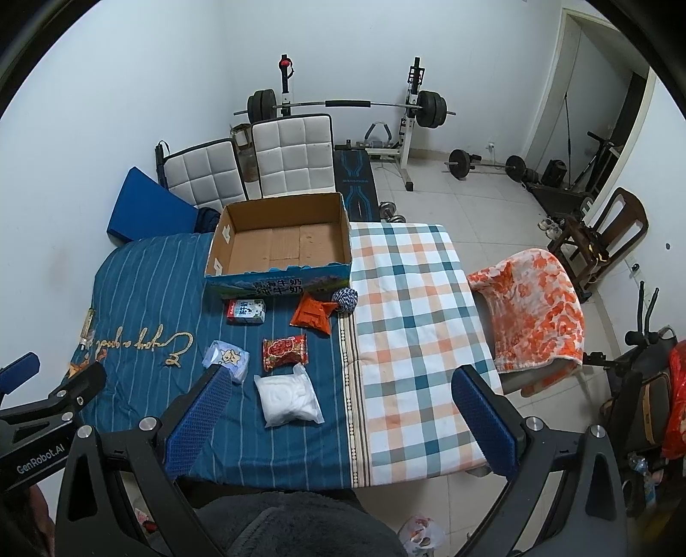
Input: Point to a checked cloth.
Output: <412, 321>
Input: Which has the lower depth value, the open empty cardboard box or point <470, 124>?
Output: open empty cardboard box
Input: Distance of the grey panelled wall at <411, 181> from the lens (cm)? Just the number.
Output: Not in view.
Input: Where along the depth axis is the orange floral blanket, counting from the camera (cm)? Just the number.
Output: 60.2
Input: If I'm looking through this camera, how far away is the white bag at <287, 401> (cm)? Just the number.
Output: 45.6
Input: Point <342, 344> is how far from point <176, 146> (cm)? Just the number.
Output: 132.6
Input: Distance of point <400, 325> from the lens (cm)? Just the number.
Output: 59.5
